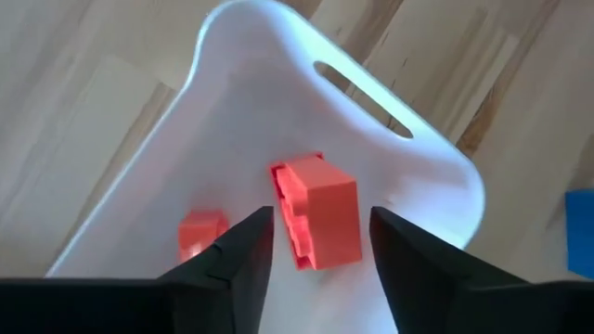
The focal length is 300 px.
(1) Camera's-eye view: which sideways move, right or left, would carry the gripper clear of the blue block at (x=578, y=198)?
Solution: left
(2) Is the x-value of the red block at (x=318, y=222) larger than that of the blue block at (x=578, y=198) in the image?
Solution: no
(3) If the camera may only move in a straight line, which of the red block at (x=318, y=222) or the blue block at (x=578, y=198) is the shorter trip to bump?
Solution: the red block
